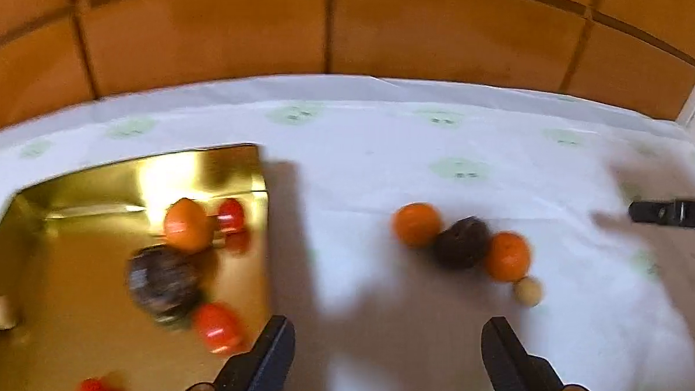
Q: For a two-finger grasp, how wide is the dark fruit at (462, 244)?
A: Just about 4.5 centimeters.
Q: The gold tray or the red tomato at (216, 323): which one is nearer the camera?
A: It looks like the red tomato is nearer.
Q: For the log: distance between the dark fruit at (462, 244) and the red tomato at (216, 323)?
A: About 17.4 centimeters apart.
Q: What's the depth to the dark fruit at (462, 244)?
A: The dark fruit at (462, 244) sits about 25.4 centimeters away.
